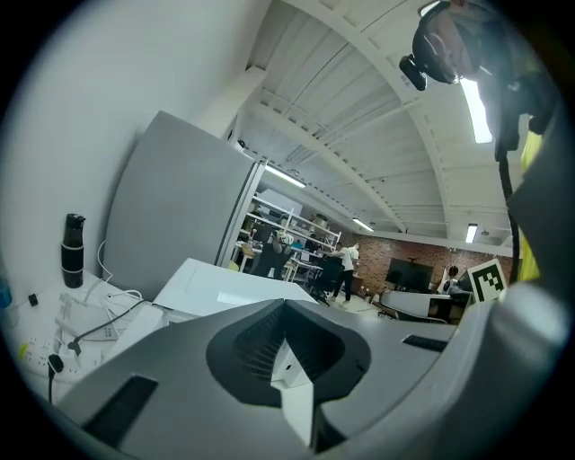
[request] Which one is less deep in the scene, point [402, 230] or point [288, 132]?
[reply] That would be point [288, 132].
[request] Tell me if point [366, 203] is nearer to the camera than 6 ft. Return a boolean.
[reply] false
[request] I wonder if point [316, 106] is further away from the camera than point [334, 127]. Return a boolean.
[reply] false
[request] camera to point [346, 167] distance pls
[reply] 7.7 ft or so.
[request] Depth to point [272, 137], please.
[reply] It's about 7.9 ft away.
